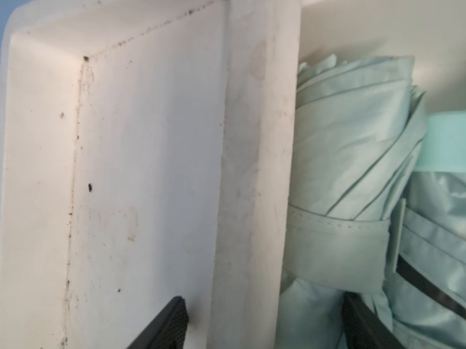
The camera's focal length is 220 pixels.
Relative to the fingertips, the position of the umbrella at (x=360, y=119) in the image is higher.
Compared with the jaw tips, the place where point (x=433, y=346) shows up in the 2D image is lower.
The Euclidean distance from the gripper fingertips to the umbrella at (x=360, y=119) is 8 centimetres.
